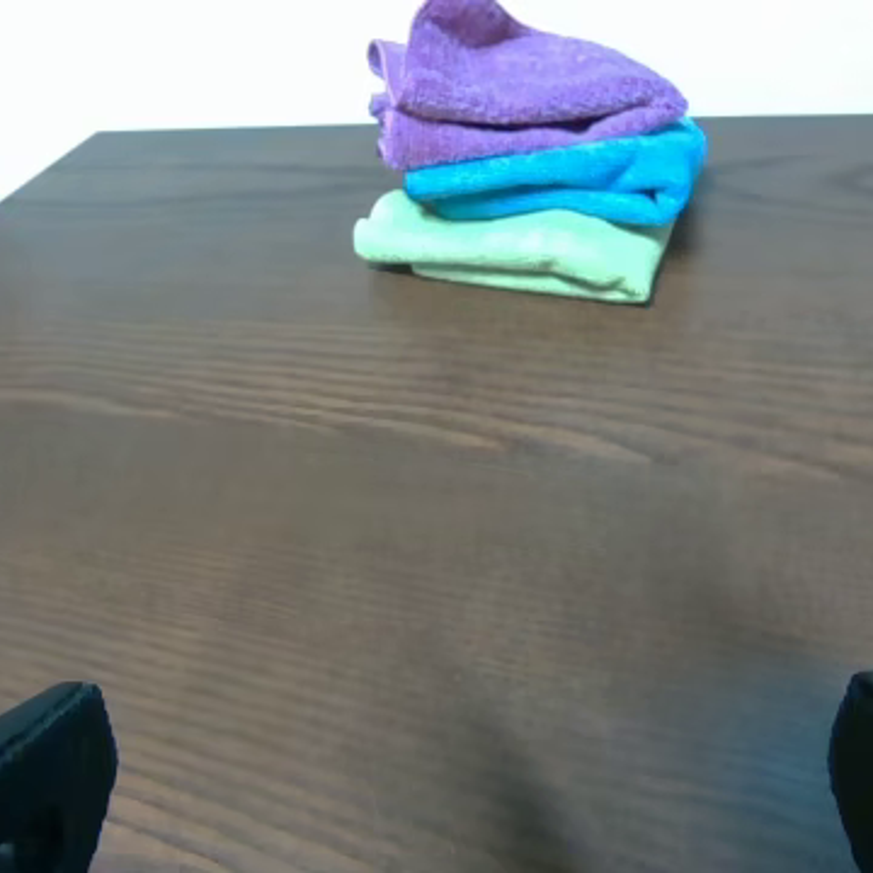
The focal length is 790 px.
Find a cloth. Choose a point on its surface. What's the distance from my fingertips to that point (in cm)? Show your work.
Where the fingertips would meet: at (449, 717), depth ≈ 9.5 cm
Cloth: at (551, 253), depth ≈ 38.4 cm
Forward = object depth - fingertip depth = 38.4 - 9.5 = 28.9 cm
Right of the fingertips ≈ 4.7 cm
Down from the fingertips ≈ -12.4 cm
Total distance = √(forward² + right² + down²) = √(28.9² + 4.7² + (-12.4)²) = 31.8 cm
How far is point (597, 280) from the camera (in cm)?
38.3
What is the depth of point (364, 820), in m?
0.227
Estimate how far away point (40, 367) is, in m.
0.422
